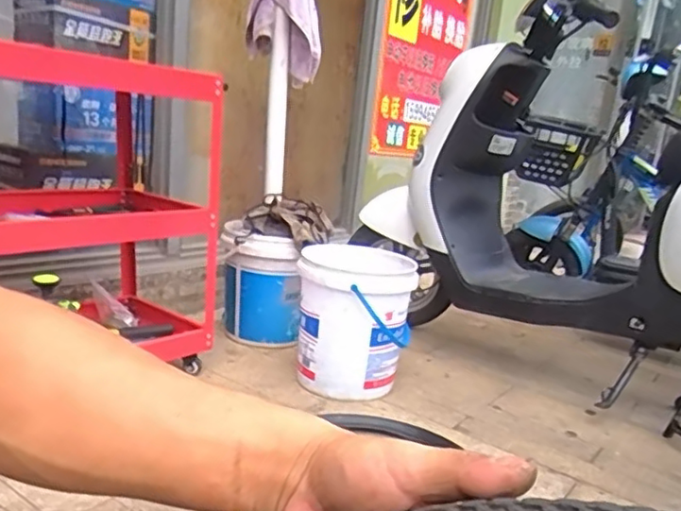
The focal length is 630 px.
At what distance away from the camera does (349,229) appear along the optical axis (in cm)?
238.4

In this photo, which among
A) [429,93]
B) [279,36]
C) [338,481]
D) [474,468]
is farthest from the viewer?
[429,93]

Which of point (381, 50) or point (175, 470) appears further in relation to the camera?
point (381, 50)

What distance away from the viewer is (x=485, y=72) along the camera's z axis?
158.4cm

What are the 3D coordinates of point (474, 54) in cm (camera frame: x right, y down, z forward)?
(34.8, -51.2, 166.4)

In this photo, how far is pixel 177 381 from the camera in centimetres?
32.0

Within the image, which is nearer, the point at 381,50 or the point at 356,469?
the point at 356,469

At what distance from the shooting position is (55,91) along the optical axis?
5.009ft

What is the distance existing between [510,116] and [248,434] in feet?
4.95

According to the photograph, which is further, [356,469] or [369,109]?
[369,109]

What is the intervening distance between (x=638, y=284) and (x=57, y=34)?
147.8 centimetres

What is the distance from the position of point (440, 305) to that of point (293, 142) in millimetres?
747

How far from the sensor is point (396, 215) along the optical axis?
5.884ft

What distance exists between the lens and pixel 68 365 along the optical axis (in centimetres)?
31.4

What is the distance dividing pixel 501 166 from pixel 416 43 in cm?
114.9

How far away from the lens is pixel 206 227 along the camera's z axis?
4.696 feet

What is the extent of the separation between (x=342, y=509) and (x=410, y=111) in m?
2.49

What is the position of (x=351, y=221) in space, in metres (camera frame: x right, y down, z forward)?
(0.045, -0.120, 2.367)

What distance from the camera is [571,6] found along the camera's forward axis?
1432mm

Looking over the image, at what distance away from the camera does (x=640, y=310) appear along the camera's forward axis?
1.44 m

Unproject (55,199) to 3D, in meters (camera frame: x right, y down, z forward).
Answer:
(-0.647, -0.121, 1.463)

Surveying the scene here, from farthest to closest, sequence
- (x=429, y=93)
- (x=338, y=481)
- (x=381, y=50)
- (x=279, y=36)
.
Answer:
(x=429, y=93)
(x=381, y=50)
(x=279, y=36)
(x=338, y=481)

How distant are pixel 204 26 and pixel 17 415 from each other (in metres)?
1.78
